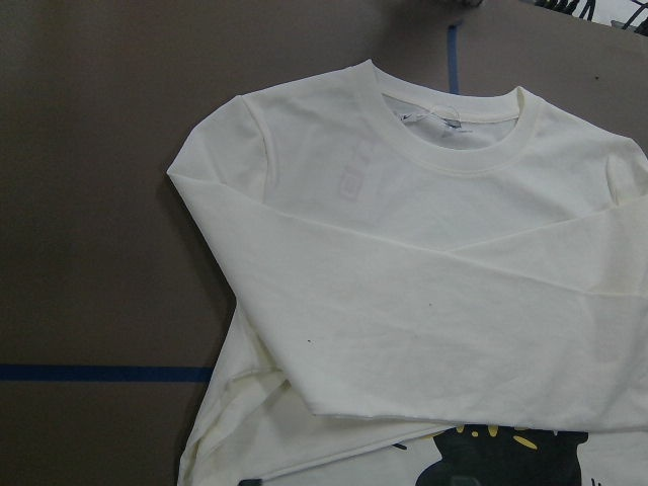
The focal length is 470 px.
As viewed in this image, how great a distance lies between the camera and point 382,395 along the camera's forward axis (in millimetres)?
356

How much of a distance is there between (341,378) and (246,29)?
0.303 meters

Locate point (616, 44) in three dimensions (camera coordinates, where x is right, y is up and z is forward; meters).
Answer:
(0.342, 0.237, 0.550)

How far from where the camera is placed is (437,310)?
391 millimetres

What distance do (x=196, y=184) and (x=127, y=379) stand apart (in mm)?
147

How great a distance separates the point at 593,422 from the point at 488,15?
411 millimetres

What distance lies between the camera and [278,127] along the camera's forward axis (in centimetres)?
39.3

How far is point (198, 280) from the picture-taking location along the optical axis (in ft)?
1.125

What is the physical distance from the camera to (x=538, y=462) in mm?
383

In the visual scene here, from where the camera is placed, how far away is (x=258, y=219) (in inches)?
14.43

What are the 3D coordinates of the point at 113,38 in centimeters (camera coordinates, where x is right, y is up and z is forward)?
(-16.6, 16.4, 37.1)

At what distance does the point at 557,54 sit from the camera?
51.6cm

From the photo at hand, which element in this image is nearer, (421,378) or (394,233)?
(421,378)

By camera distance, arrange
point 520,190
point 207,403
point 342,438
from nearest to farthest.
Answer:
point 207,403 < point 342,438 < point 520,190

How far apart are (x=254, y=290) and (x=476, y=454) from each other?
21.6 cm

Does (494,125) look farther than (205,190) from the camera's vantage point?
Yes

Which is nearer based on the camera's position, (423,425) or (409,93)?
(423,425)

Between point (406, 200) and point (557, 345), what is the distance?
0.605 ft

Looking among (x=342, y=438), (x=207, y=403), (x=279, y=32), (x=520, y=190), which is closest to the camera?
(x=207, y=403)

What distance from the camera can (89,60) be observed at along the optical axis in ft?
1.185

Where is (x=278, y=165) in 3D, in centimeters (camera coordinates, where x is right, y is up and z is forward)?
(-3.7, 6.6, 38.4)

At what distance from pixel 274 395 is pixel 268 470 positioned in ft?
0.162

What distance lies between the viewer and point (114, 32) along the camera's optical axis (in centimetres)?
37.3
